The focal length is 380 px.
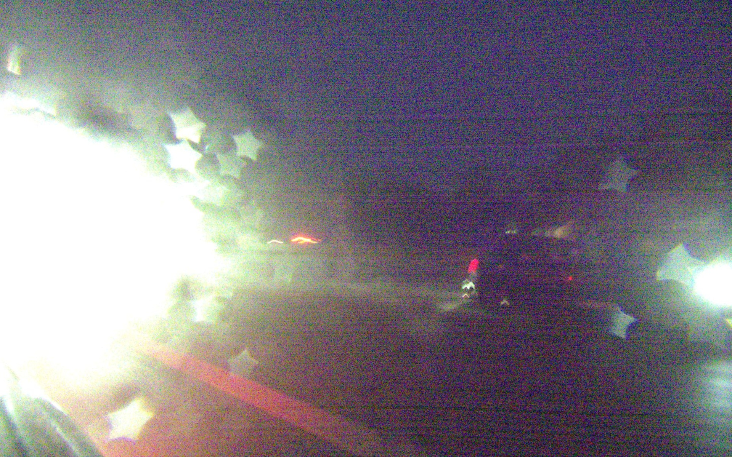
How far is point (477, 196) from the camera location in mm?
60829

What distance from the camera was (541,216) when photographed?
43993 mm

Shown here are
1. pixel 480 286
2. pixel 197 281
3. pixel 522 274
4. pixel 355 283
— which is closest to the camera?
pixel 522 274

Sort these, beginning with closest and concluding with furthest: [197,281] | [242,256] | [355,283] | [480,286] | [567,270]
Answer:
[567,270]
[480,286]
[355,283]
[197,281]
[242,256]

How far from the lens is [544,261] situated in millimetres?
6545

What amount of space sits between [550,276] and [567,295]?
1.27ft

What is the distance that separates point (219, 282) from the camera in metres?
11.5

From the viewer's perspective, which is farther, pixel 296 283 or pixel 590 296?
pixel 296 283

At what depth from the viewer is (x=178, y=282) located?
39.0 feet

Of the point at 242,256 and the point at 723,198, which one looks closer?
the point at 242,256

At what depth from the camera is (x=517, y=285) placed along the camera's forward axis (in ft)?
20.6

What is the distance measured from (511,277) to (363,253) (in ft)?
41.5

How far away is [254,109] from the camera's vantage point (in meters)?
1.49

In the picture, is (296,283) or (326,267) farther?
(326,267)

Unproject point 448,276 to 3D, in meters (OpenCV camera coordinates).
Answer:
(1.65, 0.90, 7.07)

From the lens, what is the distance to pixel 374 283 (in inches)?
425

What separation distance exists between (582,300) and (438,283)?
2335 mm

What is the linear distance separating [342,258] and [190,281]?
8585 mm

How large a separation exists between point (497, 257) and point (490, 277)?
36cm

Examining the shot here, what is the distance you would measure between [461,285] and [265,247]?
60.8 feet

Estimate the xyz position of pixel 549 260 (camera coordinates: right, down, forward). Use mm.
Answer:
(3265, 554, 6569)

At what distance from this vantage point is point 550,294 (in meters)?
5.99

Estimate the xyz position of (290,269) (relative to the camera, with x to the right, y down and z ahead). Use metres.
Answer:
(-2.81, 1.67, 15.25)
